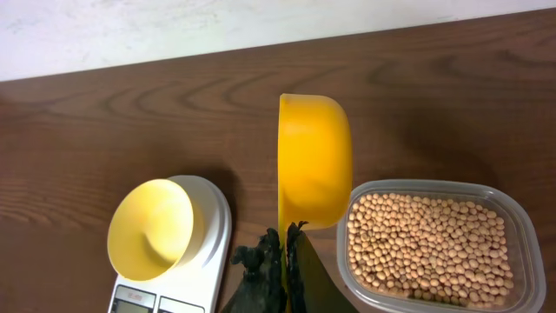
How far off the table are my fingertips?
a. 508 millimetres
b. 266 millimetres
b.
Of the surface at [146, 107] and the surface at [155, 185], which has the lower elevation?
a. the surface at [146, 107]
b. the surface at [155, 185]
a.
